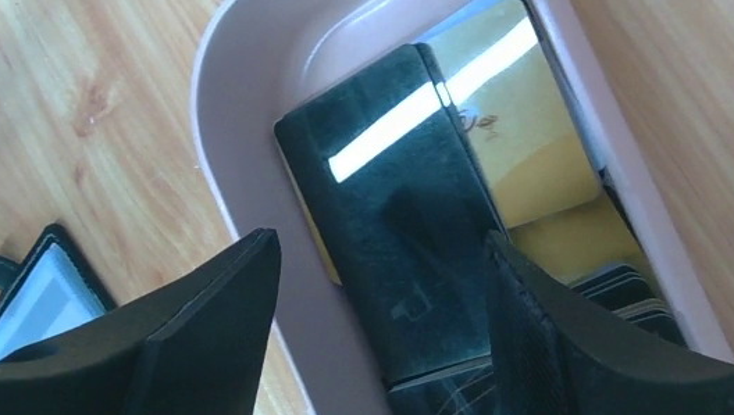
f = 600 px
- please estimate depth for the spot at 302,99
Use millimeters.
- Approximately 186 mm
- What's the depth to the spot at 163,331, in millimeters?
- Approximately 87 mm
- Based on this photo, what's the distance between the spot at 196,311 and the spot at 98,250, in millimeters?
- Approximately 194 mm
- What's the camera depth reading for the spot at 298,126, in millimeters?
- Approximately 178 mm
